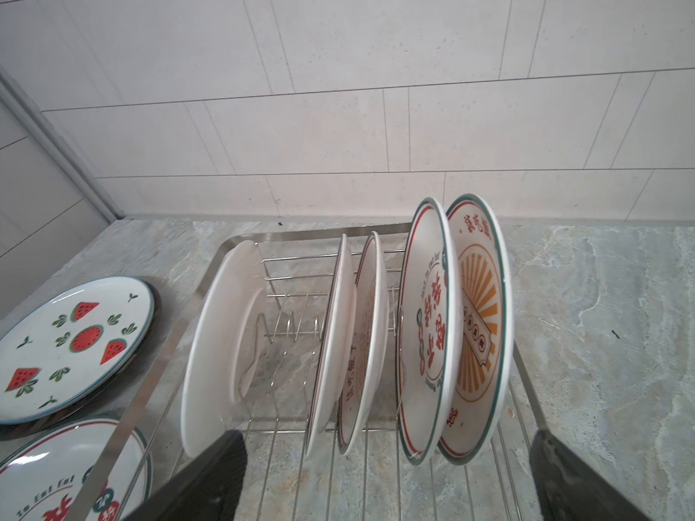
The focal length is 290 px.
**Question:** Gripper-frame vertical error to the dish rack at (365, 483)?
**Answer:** 0.199 m down

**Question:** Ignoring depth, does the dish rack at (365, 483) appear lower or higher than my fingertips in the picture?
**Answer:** Lower

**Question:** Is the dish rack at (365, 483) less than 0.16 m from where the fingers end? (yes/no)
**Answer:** No

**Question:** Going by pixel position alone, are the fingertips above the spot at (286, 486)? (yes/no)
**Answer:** Yes

